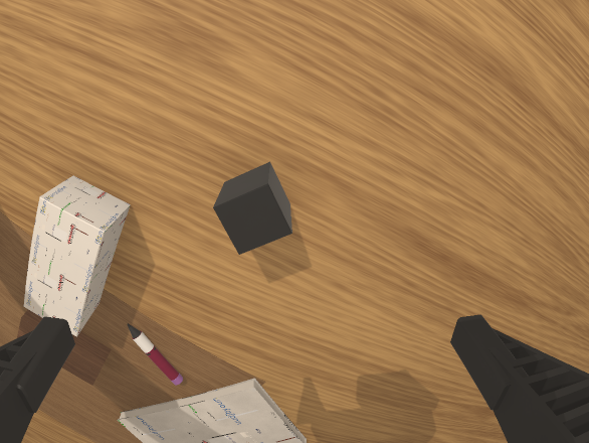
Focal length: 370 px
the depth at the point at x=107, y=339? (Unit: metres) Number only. 0.387
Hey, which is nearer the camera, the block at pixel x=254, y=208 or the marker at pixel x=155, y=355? block
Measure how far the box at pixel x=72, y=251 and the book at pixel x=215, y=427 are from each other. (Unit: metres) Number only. 0.304
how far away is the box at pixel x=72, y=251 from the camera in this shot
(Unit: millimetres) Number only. 271
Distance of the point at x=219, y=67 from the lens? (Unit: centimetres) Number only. 27.7
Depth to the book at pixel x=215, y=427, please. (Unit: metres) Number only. 0.431
